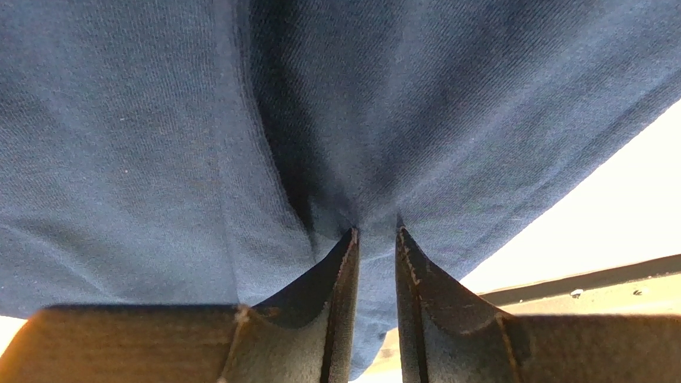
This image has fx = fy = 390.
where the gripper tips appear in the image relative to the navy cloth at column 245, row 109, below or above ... Below.
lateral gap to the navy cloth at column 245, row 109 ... Left by 3 centimeters.
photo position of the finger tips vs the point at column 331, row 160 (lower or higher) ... Lower.
